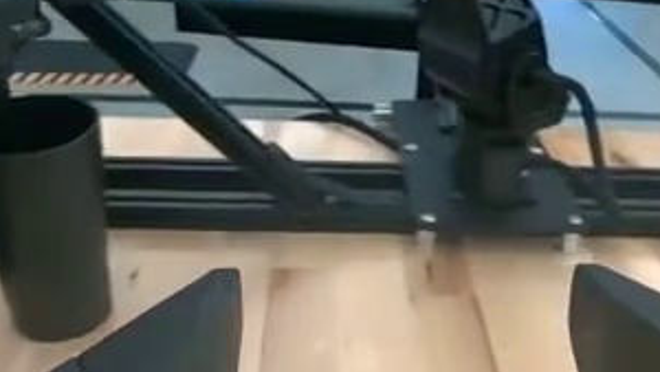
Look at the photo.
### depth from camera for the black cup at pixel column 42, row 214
37.5 cm

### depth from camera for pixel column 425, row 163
57.0 cm

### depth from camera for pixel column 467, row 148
52.0 cm

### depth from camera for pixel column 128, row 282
47.4 cm

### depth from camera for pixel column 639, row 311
8.6 cm

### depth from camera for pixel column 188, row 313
8.5 cm

